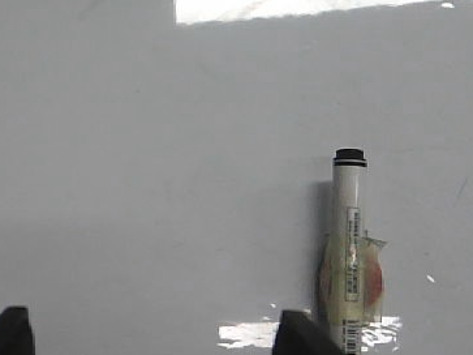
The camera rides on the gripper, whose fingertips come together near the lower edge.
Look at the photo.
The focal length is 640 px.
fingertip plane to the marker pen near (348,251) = 17.5 centimetres.
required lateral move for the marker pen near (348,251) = Right.
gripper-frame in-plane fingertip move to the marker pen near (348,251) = Right by 9.6 centimetres; down by 7.2 centimetres.
